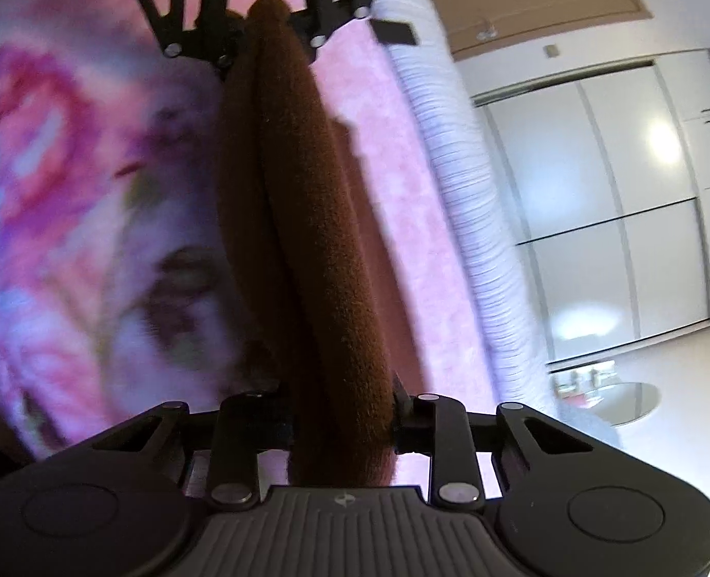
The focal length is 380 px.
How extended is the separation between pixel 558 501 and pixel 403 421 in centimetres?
4.9

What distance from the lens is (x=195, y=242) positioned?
0.129m

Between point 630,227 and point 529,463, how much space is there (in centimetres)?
224.2

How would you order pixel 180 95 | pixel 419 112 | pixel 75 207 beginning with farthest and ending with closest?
1. pixel 419 112
2. pixel 180 95
3. pixel 75 207

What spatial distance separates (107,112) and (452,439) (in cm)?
13.9

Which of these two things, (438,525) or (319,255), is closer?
(438,525)

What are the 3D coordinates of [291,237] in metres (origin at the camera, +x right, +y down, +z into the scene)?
(-0.016, -0.013, 0.095)

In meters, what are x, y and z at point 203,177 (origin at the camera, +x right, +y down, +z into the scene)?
(-0.058, -0.043, 0.137)

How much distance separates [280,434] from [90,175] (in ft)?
0.306

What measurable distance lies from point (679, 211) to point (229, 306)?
236.2 centimetres

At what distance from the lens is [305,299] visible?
96 mm

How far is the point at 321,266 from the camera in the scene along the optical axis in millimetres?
95

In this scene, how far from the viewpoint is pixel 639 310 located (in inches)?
70.61

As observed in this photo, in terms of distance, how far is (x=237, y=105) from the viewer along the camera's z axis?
9.6cm

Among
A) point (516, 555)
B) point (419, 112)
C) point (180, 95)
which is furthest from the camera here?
point (419, 112)

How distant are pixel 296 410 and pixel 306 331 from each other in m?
0.021

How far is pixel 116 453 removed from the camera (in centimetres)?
6.0

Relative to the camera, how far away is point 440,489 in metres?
0.060

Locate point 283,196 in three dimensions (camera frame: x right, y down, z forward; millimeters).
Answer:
(-18, -23, 94)

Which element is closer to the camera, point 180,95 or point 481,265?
point 180,95

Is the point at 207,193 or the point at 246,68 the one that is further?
the point at 207,193

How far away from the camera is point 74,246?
86 mm

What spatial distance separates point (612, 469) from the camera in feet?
0.186
